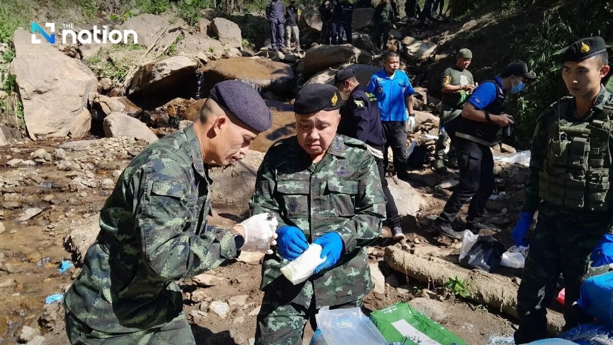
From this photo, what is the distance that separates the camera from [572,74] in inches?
104

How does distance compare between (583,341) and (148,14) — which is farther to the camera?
(148,14)

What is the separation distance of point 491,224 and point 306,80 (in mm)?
8063

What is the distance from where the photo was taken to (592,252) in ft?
8.46

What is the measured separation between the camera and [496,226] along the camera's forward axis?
546 centimetres

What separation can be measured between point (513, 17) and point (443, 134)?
6489mm

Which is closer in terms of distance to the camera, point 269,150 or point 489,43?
point 269,150

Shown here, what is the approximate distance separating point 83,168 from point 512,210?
6.25 metres

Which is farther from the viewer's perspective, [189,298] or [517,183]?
[517,183]

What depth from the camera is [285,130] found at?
928 centimetres

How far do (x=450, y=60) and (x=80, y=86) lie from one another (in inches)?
349

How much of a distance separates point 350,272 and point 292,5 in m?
14.1

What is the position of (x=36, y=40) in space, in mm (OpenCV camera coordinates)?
(-6667, -3261, 11797)

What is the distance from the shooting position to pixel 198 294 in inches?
153

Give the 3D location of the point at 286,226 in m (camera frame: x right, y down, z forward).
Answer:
(-0.09, 0.25, 2.24)

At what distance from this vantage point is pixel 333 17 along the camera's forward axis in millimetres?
14531

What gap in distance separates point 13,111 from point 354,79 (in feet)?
26.6

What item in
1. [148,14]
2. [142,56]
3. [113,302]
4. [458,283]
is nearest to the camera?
[113,302]

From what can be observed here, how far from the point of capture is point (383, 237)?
5.01 meters

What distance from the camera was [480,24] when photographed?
13.7 metres

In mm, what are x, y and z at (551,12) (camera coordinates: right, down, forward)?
(4962, -3249, 9695)

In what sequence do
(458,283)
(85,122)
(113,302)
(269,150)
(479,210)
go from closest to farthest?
(113,302)
(269,150)
(458,283)
(479,210)
(85,122)

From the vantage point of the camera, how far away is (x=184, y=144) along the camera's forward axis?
1.86 meters
